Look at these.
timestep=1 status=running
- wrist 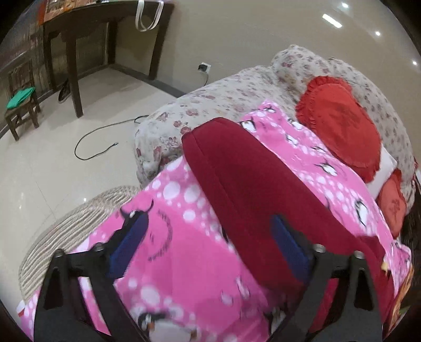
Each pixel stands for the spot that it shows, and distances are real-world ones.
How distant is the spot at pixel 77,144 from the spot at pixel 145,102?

Roughly 62.7 cm.

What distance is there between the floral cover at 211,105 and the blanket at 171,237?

My estimate is 30.6 cm.

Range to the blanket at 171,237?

14.8 cm.

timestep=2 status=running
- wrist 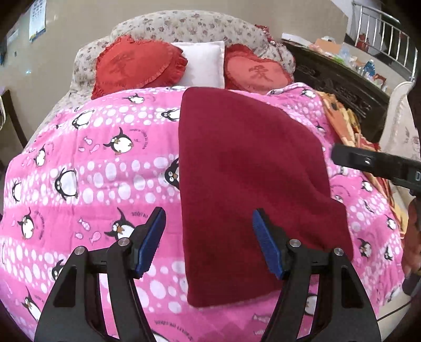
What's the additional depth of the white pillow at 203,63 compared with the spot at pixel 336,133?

21.7 cm more distance.

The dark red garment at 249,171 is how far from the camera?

Looks like 17.3 cm.

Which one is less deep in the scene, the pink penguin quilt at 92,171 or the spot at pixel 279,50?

That would be the pink penguin quilt at 92,171.

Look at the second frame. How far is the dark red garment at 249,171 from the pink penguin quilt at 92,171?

It comes to 21.6 cm.

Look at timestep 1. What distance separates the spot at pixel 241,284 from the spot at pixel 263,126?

Estimated: 27.7 cm.

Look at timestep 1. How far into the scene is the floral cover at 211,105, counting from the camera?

Estimated at 35.7 cm.

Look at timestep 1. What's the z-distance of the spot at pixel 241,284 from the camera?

Roughly 12.2 cm.

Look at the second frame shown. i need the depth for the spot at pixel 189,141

About 17.9 cm.

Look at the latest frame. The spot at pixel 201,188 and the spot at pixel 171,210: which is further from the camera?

The spot at pixel 171,210, it's more distant.

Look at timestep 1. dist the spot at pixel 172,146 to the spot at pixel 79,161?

78.7 cm or so.

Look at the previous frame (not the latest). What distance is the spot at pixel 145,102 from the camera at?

It's about 113.2 cm away.

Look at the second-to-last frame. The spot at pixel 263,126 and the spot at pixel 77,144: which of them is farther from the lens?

The spot at pixel 77,144, by depth.

